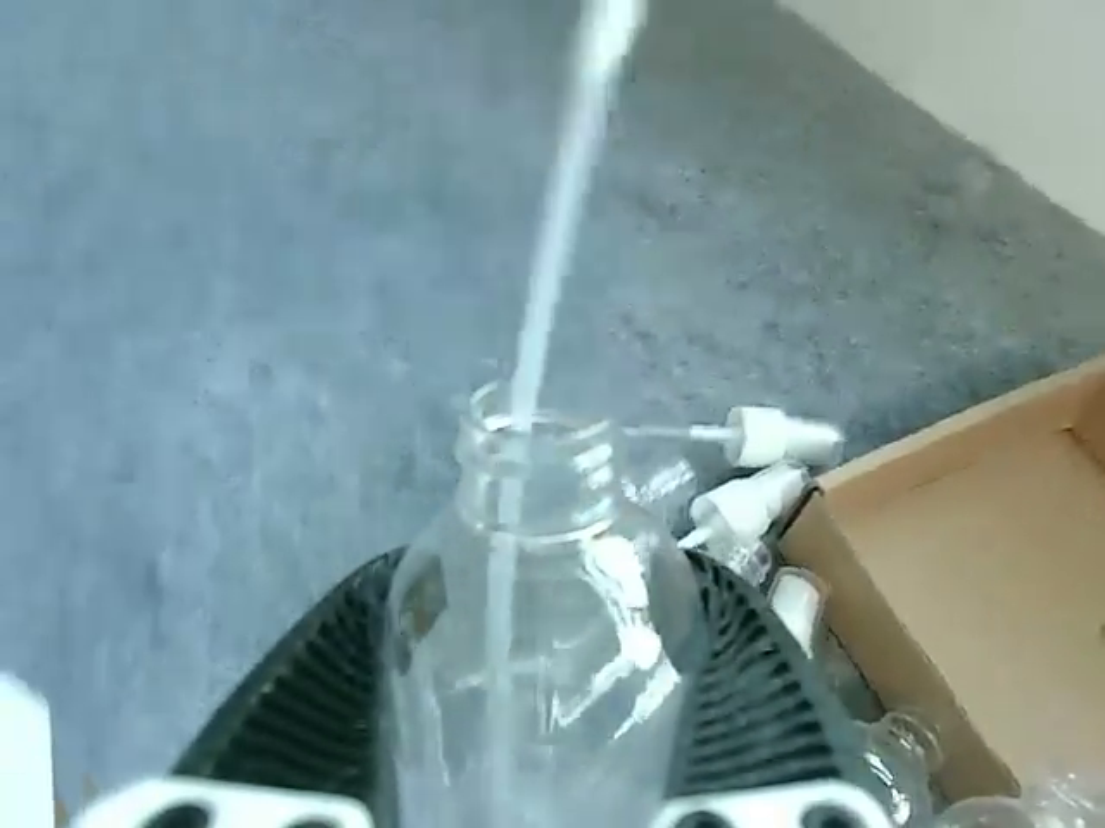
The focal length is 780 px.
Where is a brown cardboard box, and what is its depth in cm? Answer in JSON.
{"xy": [957, 542], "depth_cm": 28.8}
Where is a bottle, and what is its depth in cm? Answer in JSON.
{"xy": [539, 716], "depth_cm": 10.0}
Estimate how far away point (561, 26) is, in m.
0.46
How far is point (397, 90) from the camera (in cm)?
40.9
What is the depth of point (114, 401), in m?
0.29
